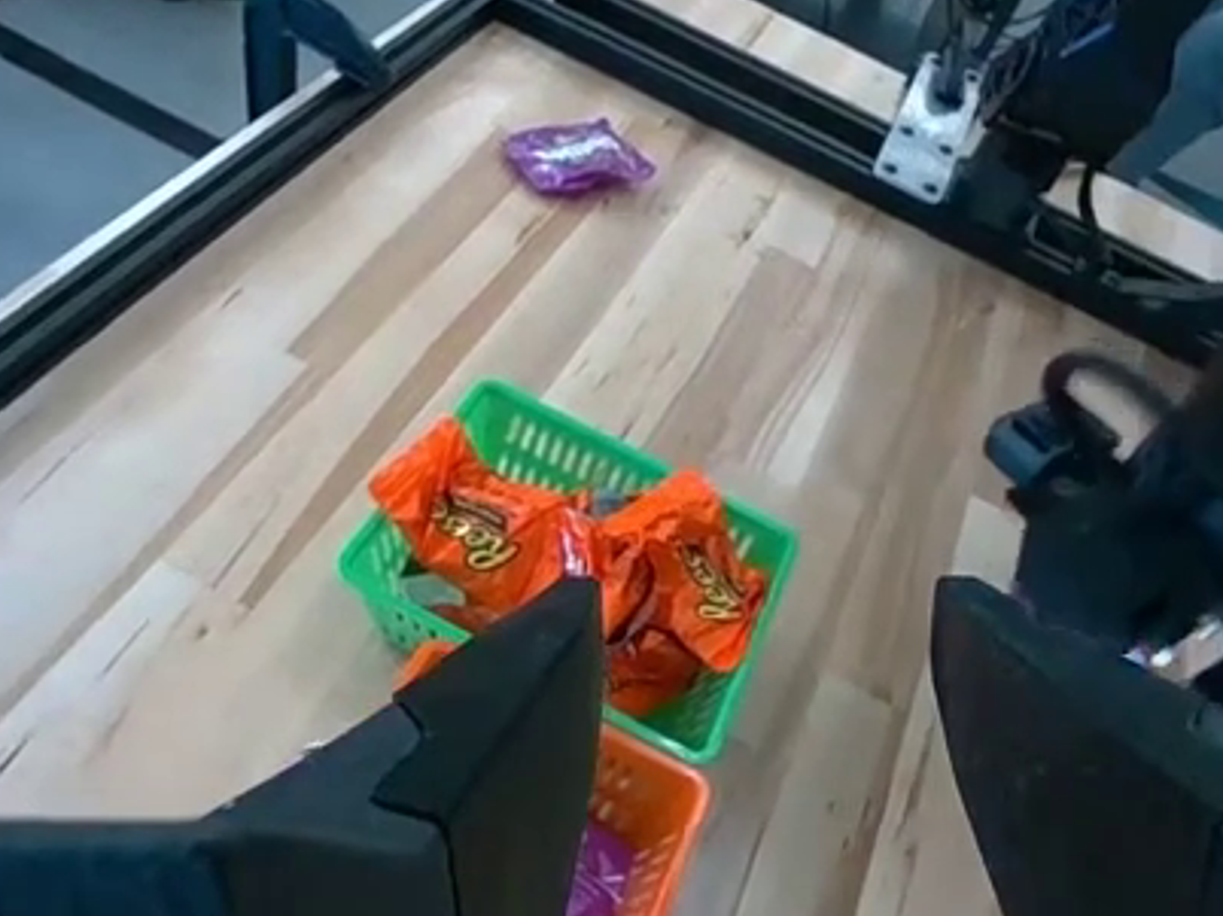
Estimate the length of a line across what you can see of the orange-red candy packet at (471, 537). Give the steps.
Actual span ≈ 4.9 cm
Edge pixels: (435, 574), (526, 484)
Span in the image = √((526 - 435)² + (574 - 484)²) = 128 px
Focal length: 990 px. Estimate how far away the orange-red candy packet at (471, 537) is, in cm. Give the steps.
Distance = focal length × actual span / span in the image = 990 × 4.9 / 128 = 37.9 cm
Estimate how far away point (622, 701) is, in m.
0.38
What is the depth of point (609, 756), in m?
0.34
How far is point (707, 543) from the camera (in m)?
0.40
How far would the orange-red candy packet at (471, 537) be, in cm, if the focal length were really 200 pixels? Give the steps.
Distance = focal length × actual span / span in the image = 200 × 4.9 / 128 = 7.7 cm
